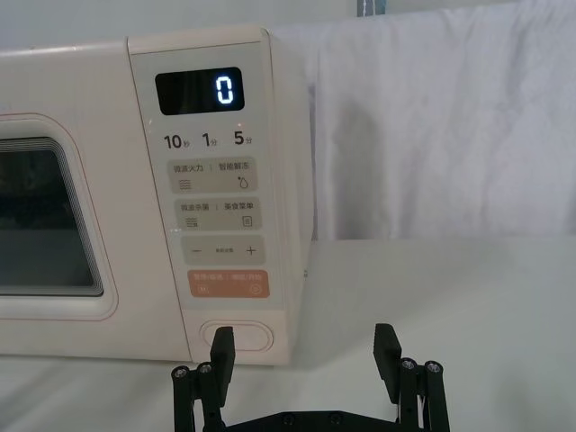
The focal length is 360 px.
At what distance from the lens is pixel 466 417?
0.242 meters

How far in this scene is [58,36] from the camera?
747mm

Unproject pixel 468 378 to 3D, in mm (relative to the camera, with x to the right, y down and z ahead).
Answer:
(140, 124, 272)

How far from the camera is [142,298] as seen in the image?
0.877 feet

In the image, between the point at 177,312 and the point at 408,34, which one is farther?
the point at 408,34

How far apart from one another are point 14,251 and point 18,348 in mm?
95

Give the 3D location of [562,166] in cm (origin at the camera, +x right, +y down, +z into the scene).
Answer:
(40.1, -7.6, 51.3)

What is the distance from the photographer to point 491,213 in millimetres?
549

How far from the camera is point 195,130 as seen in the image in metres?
0.215

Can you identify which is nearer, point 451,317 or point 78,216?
point 78,216

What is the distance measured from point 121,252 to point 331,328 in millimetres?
198

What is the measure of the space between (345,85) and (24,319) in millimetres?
464

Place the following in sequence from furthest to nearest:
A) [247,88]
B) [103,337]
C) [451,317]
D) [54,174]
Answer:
1. [451,317]
2. [103,337]
3. [54,174]
4. [247,88]

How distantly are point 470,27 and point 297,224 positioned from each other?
38.8cm

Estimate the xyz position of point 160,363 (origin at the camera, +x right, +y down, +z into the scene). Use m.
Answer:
(-0.110, 0.126, 0.305)

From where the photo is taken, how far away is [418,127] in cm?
52.2

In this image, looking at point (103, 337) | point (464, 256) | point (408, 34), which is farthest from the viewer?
point (408, 34)

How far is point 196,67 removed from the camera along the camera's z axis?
0.201 meters

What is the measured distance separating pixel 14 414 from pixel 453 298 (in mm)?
397

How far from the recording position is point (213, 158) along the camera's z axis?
220mm

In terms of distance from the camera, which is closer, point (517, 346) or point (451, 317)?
point (517, 346)

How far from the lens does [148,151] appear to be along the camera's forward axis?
22.4cm

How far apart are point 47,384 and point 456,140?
564mm
